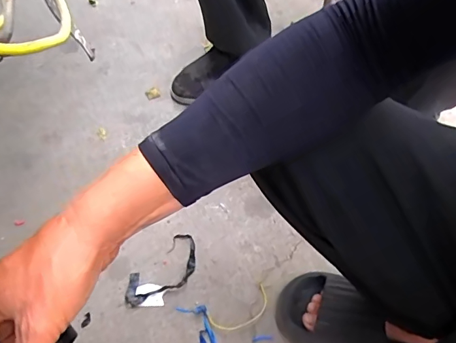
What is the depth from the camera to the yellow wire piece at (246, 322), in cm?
65.7
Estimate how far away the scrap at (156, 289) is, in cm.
69.2
